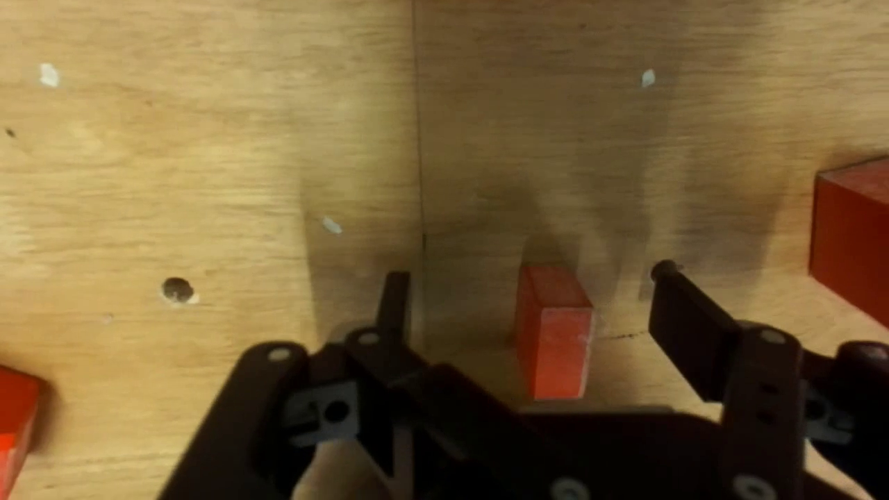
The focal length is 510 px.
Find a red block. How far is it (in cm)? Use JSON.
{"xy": [553, 307], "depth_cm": 14.3}
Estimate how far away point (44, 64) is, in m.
0.133
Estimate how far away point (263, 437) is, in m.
0.086
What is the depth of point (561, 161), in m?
0.152
